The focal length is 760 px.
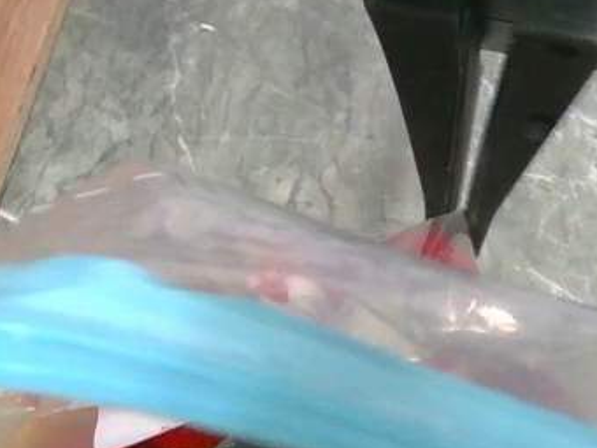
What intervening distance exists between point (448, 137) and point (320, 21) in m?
0.26

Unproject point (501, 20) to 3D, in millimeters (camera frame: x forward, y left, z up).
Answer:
(163, -44, 43)

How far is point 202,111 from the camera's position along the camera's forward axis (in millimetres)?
394

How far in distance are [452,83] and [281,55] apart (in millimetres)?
247

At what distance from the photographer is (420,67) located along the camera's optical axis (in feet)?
0.61

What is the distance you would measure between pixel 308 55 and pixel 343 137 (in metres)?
0.06

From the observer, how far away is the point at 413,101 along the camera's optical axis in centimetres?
19.9

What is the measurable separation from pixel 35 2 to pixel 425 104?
288 millimetres

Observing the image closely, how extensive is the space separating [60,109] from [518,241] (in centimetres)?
23.2

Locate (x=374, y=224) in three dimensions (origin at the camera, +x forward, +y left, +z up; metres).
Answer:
(0.357, -0.037, 0.000)

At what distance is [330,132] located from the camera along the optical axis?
39.1cm

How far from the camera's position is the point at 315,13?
447 millimetres

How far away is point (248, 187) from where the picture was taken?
366 millimetres

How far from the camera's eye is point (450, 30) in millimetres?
166

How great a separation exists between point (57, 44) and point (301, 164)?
0.15 metres

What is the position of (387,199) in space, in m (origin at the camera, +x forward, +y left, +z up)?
(0.366, -0.043, 0.011)

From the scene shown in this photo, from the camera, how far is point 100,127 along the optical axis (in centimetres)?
38.4

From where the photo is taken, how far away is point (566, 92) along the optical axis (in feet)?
0.58
